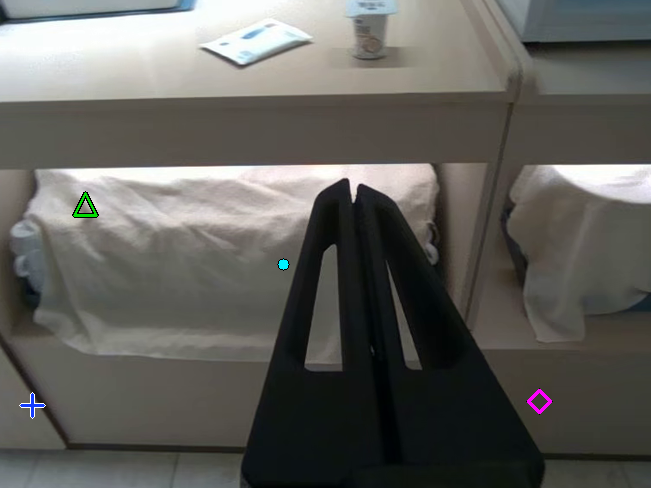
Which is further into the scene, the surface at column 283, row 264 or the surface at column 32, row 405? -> the surface at column 32, row 405
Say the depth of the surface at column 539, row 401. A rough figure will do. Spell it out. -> one hundred eight centimetres
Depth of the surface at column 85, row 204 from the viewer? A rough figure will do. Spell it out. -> ninety-nine centimetres
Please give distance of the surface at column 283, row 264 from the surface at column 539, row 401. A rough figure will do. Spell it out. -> fifty-six centimetres
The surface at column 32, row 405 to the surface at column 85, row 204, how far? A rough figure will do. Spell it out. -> forty-five centimetres
